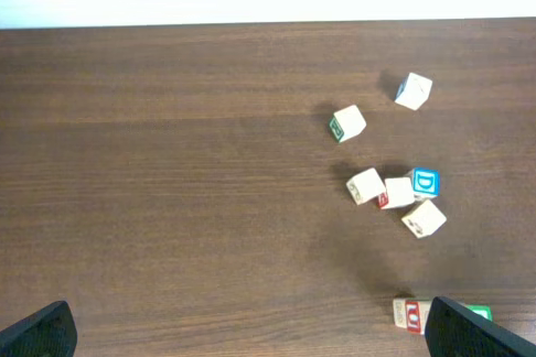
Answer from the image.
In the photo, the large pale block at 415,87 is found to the right of the gripper.
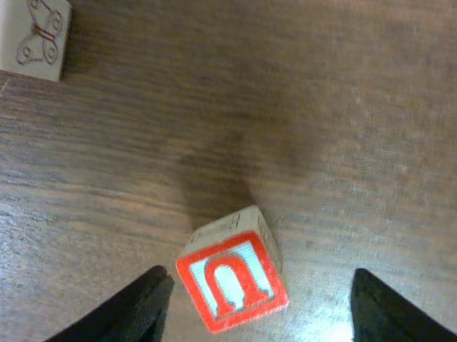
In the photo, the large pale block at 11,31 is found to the left of the gripper.
